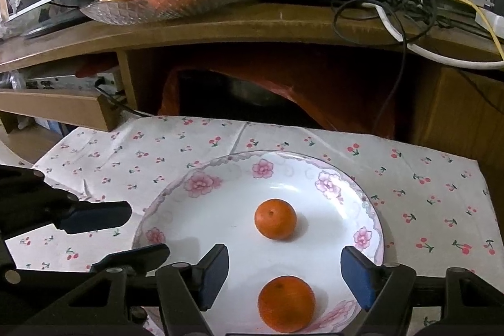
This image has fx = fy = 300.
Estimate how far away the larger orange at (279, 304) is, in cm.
17.6
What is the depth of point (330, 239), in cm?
22.6
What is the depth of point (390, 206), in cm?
25.9
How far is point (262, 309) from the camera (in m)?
0.17
